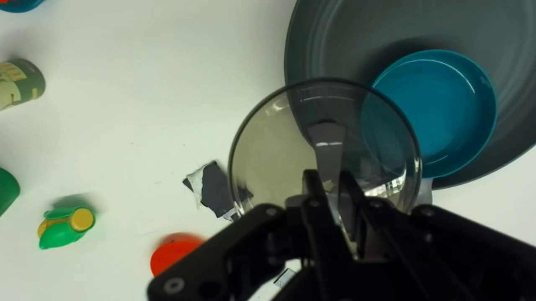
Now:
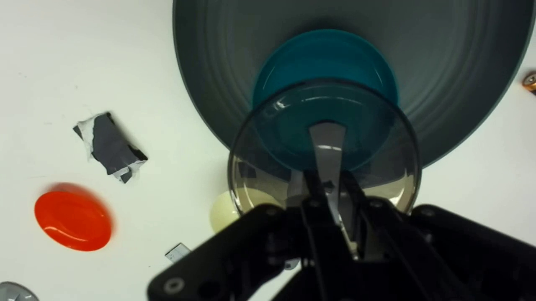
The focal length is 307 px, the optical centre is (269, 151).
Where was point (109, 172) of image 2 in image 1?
[218, 215]
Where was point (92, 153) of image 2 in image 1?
[201, 201]
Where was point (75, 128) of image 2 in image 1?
[184, 181]
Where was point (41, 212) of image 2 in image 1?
[155, 265]
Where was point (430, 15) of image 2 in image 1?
[505, 18]
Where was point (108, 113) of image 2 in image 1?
[214, 162]
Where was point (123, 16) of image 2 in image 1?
[225, 76]
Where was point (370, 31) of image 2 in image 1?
[451, 43]
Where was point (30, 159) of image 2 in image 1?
[143, 218]
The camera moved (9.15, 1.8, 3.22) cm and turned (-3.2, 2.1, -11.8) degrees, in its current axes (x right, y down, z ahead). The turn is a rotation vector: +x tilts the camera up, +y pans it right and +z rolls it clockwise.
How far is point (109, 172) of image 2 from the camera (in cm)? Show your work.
Same point in image 1: (218, 215)
Lens distortion: small
With the camera's turn undone = (218, 215) rotated by (3.2, -2.1, 11.8) degrees = (197, 185)
Parallax in x = 197 - 109 = 88 px
Pixels from centre = 197 - 269 = -72 px
Depth = (focal length * move right - pixels from centre * move ahead) / parallax = (307 * 9.15 - (-72) * 3.22) / 88 = (2809.05 - (-231.84)) / 88 = 3040.89 / 88 = 34.6 cm
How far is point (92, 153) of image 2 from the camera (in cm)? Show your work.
Same point in image 1: (201, 201)
Lens distortion: small
With the camera's turn undone = (201, 201) rotated by (3.2, -2.1, 11.8) degrees = (183, 168)
Parallax in x = 183 - 92 = 91 px
Pixels from centre = 183 - 269 = -86 px
Depth = (focal length * move right - pixels from centre * move ahead) / parallax = (307 * 9.15 - (-86) * 3.22) / 91 = (2809.05 - (-276.92)) / 91 = 3085.97 / 91 = 33.9 cm
